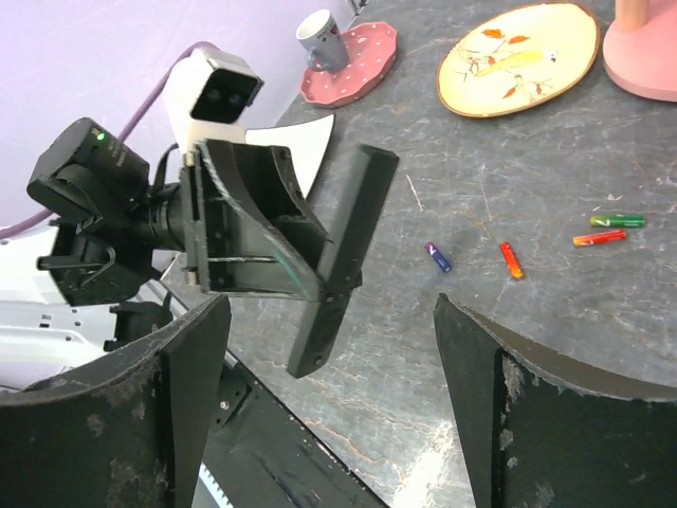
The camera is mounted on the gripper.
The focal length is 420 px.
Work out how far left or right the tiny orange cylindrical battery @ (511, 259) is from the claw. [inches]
Right 7.2 in

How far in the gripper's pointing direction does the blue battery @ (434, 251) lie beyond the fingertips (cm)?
Approximately 22.1 cm

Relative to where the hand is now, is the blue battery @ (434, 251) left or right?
Right

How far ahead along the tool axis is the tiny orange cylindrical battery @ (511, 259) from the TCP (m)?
Approximately 0.182 m

